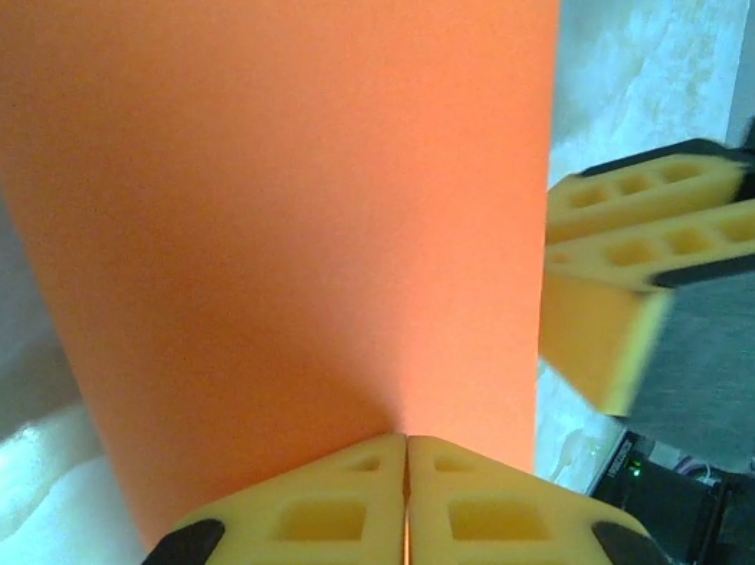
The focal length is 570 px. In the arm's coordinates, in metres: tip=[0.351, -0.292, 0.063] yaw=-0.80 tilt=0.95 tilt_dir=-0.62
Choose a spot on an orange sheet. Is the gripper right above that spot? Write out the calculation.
Orange sheet: pixel (263, 122)
Going straight down, the gripper lands at: (229, 376)
Gap right in the picture: about -0.015 m (measured in the arm's xy plane; from this camera angle, the point appears right of the landing spot)
Gap up in the picture: about 0.055 m
Picture right, in the arm's axes = (cos(yaw), sin(yaw)) = (cos(-0.80), sin(-0.80)) = (0.697, -0.717)
Picture up, in the arm's axes = (-sin(yaw), cos(yaw)) = (0.717, 0.697)
Move = gap right * picture right + gap up * picture up = -0.015 * (0.697, -0.717) + 0.055 * (0.717, 0.697) = (0.029, 0.049) m
Goal = tip + move = (0.351, -0.292) + (0.029, 0.049) = (0.380, -0.243) m
Distance to move = sqrt(0.029^2 + 0.049^2) = 0.057 m
Lined up (within 0.02 m)? 0.057 >= 0.02, so no
